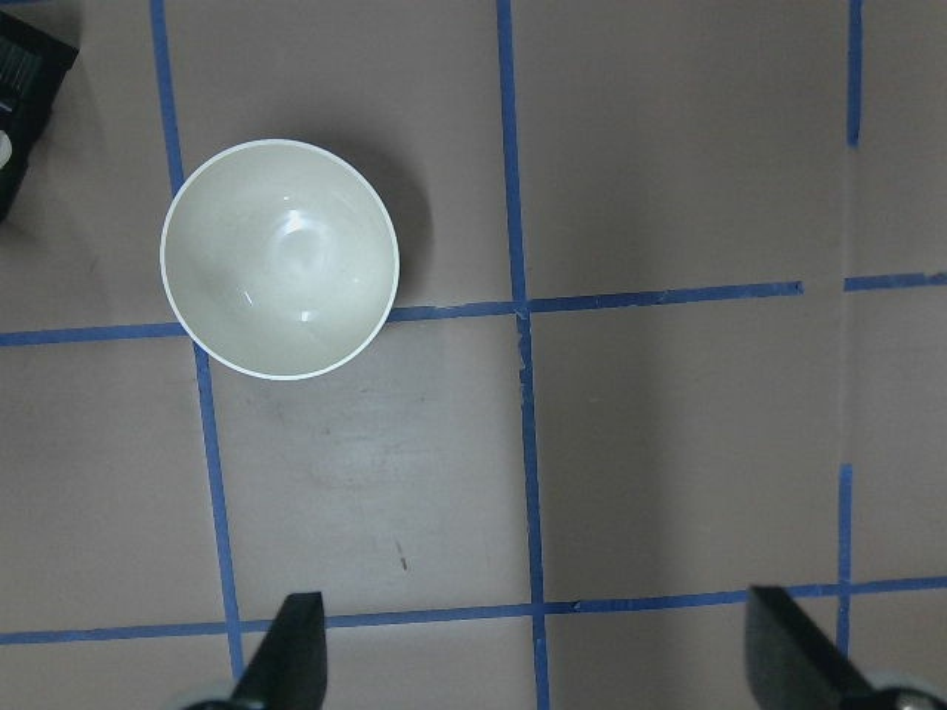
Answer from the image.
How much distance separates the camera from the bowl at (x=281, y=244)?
The depth is 19.5 in.
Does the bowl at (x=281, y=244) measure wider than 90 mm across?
yes
